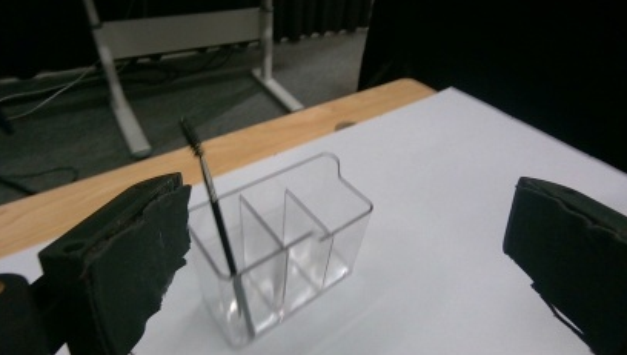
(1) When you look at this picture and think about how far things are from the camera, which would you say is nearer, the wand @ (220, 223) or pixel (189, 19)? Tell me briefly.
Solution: The wand @ (220, 223).
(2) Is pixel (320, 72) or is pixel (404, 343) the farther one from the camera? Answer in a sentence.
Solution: It's pixel (320, 72).
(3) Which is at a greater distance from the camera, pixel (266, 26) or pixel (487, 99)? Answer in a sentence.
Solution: That would be pixel (266, 26).
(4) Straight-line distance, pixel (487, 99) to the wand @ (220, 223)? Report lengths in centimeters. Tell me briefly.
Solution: About 130.1 centimetres.
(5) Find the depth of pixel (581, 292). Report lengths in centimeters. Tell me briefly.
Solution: 6.9 centimetres, roughly.
